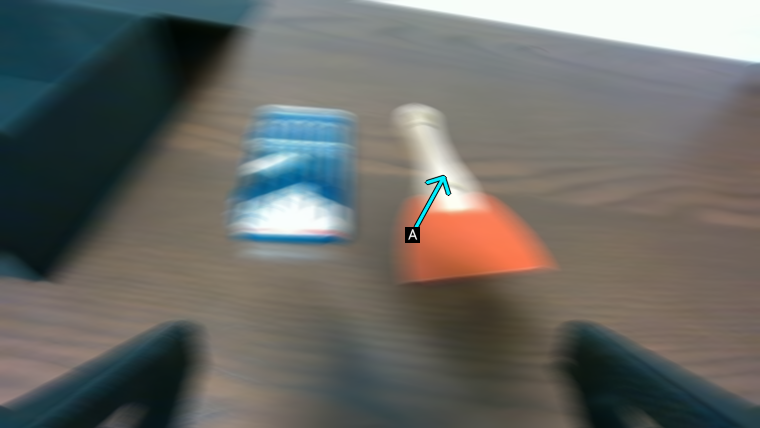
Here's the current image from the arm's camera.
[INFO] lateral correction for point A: right 0.050 meters
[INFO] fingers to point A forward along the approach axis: 0.210 meters
